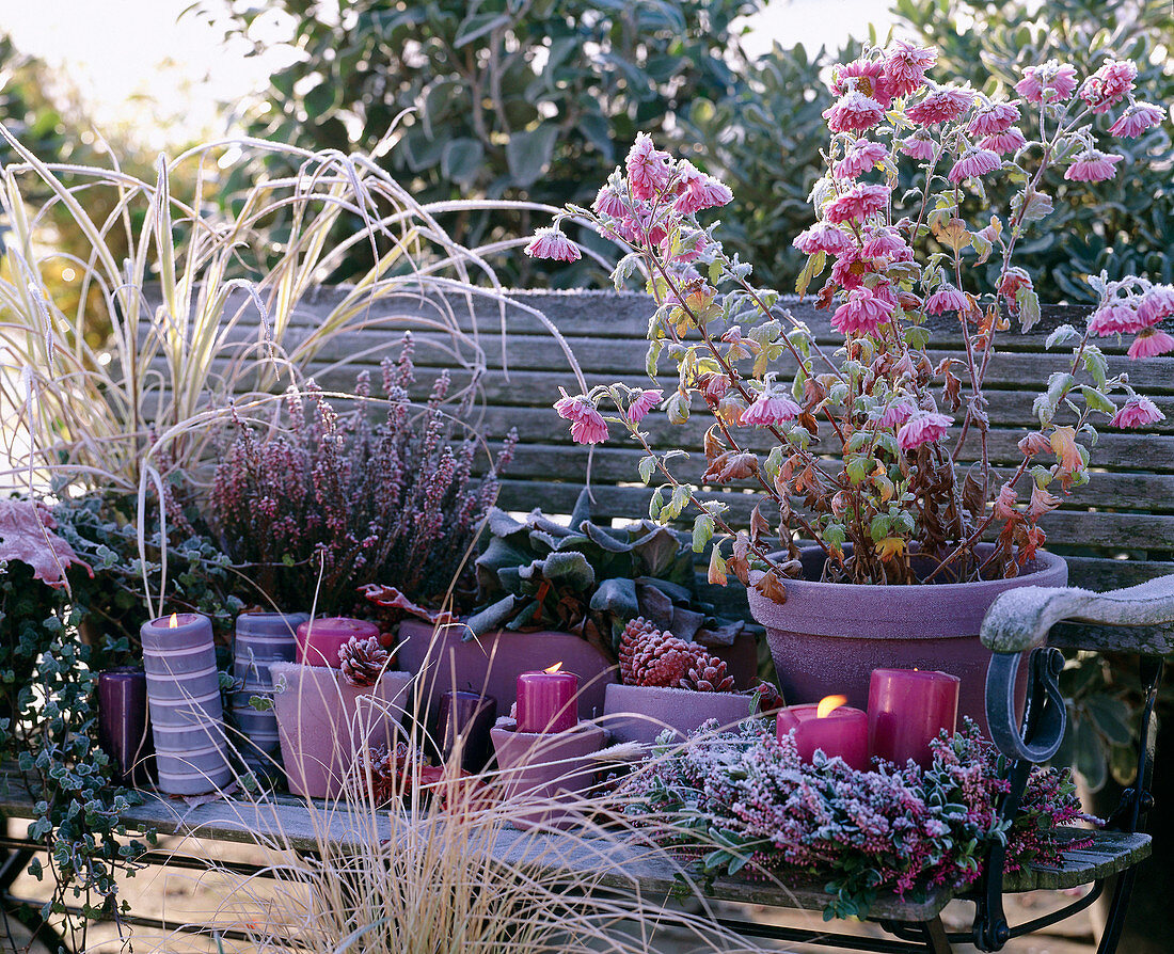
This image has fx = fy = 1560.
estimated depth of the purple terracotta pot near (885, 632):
1.26 metres
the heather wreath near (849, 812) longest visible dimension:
0.34 metres
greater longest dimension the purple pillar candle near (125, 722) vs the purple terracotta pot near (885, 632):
the purple terracotta pot
